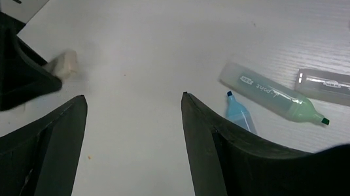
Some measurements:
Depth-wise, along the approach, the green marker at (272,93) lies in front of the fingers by 56 mm.
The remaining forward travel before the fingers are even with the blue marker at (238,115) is 45 mm.
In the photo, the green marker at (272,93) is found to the right of the gripper.
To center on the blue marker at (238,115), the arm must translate right.
